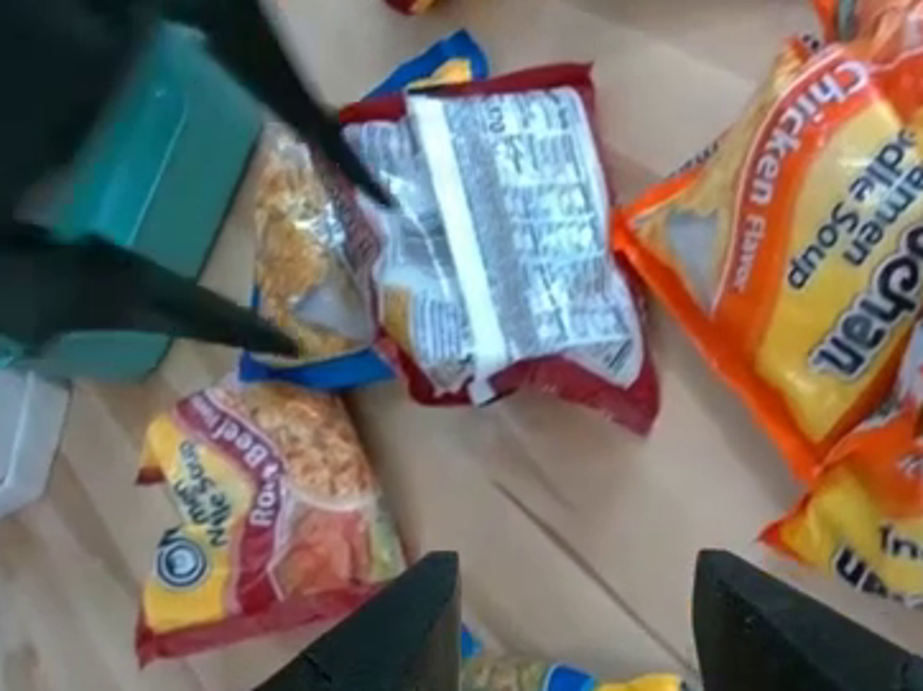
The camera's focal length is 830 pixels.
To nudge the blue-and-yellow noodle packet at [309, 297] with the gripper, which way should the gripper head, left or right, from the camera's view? left
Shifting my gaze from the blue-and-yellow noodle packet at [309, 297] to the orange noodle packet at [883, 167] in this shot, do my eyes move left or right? right
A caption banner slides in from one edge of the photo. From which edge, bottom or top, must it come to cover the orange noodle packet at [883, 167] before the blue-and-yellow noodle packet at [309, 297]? top
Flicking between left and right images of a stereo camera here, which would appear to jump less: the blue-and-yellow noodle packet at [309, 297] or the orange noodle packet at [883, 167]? the blue-and-yellow noodle packet
